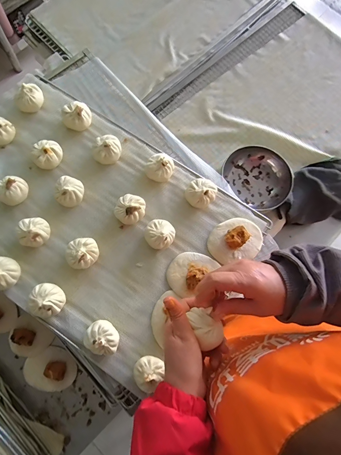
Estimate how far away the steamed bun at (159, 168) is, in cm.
51.0
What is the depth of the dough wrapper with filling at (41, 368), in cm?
56.4
